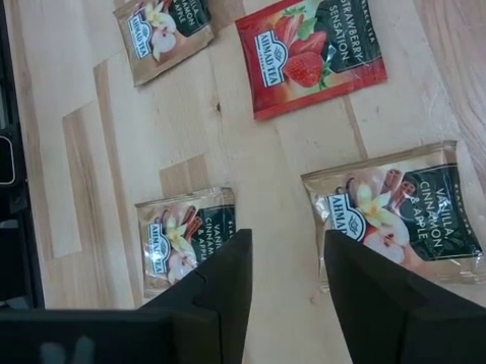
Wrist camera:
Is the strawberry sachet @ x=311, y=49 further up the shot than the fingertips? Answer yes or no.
Yes.
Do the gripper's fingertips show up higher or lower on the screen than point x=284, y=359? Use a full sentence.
The gripper's fingertips are higher in the image.
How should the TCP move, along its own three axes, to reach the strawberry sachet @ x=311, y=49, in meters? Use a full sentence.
It's 0.019 m to the right, 0.062 m up and 0.102 m forward in the gripper's frame.
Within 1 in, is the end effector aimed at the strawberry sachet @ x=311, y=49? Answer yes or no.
No.
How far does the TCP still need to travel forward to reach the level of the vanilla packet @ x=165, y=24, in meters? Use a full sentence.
The axial distance from the jaws to the vanilla packet @ x=165, y=24 is 0.155 m.
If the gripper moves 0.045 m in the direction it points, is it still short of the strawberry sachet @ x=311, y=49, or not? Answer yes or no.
Yes.
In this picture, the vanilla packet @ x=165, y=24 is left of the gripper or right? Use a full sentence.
To center on the vanilla packet @ x=165, y=24, the arm must translate left.
